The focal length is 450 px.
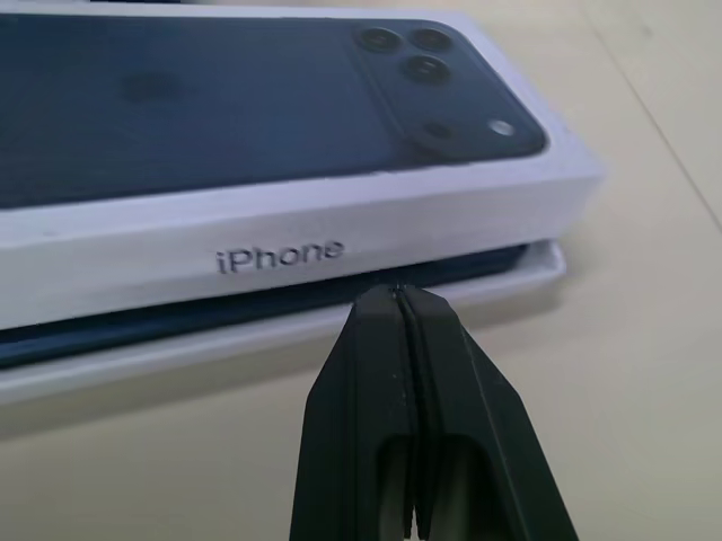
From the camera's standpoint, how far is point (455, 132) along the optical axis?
123 mm

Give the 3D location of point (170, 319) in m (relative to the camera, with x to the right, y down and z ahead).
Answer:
(-0.045, 0.012, 0.109)

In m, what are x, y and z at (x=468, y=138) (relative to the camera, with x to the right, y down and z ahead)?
(0.031, -0.036, 0.122)

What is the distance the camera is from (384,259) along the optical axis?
4.52 inches

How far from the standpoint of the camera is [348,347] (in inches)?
2.80

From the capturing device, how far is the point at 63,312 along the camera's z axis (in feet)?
0.317

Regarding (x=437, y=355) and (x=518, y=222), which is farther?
(x=518, y=222)

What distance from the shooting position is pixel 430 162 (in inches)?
4.45

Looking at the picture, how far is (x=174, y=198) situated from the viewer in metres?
0.094

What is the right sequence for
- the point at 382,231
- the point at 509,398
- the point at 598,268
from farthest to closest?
the point at 598,268 → the point at 382,231 → the point at 509,398

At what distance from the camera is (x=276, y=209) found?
9.6cm

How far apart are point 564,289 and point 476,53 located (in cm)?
8.5

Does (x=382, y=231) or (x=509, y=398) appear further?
(x=382, y=231)

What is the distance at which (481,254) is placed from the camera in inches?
5.28

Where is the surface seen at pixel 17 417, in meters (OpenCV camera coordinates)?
(-0.078, 0.034, 0.102)

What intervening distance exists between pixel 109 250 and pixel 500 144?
0.100 m

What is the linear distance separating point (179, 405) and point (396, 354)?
0.065 m

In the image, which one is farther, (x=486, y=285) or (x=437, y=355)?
(x=486, y=285)

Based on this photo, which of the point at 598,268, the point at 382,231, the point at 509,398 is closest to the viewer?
the point at 509,398

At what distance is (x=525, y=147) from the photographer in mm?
124

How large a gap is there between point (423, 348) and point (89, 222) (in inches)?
2.74

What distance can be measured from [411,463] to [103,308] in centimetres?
7.7

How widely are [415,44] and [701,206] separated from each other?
141 millimetres
